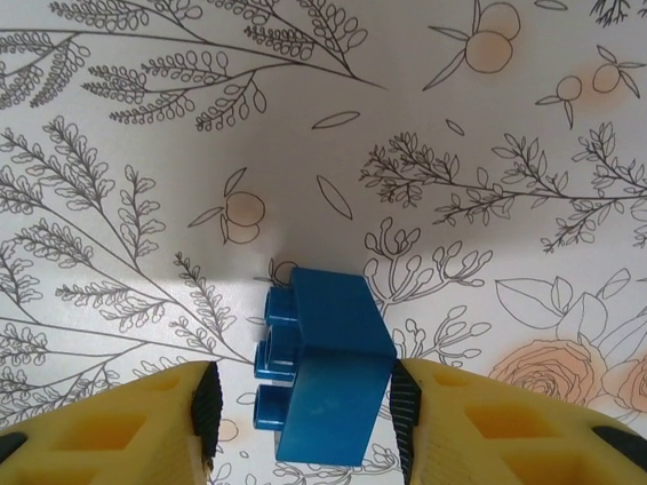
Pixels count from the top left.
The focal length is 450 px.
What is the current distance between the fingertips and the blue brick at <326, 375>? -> 7 mm
